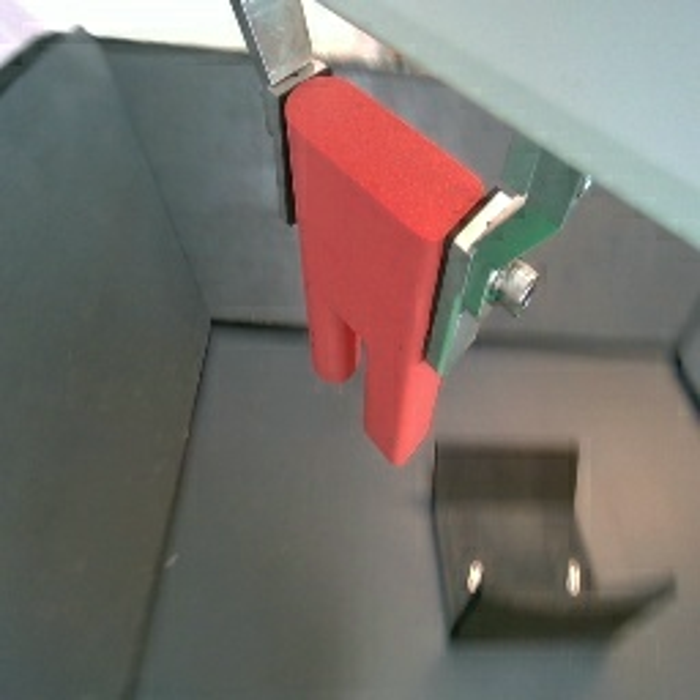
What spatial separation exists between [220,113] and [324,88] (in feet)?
1.088

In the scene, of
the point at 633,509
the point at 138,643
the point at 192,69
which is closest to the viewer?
the point at 138,643

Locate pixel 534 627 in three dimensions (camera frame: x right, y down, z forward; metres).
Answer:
(0.126, 0.136, 0.279)

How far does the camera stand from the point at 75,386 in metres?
0.289

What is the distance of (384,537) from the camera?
33.4 cm

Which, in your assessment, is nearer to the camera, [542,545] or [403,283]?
[403,283]

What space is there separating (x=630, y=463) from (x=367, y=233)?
383 millimetres

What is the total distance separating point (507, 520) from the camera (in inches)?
13.44

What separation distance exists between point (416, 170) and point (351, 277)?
0.034 meters

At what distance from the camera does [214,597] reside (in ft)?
0.983

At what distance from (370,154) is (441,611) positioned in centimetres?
26.8

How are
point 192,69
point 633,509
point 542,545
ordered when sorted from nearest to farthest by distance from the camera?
1. point 542,545
2. point 633,509
3. point 192,69

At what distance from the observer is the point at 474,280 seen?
4.24 inches

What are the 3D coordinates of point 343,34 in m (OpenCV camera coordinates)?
(0.001, -0.276, 0.491)

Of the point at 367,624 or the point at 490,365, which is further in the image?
the point at 490,365

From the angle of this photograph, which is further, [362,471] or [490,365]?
[490,365]

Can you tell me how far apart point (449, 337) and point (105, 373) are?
10.95 inches

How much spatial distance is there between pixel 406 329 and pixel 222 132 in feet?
1.187

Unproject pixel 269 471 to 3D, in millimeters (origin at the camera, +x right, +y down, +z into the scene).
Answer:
(-60, 74, 355)

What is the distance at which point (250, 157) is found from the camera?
0.426m

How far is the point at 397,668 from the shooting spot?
0.285 meters

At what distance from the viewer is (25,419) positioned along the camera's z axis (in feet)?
0.846

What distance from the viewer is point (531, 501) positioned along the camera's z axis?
1.142ft
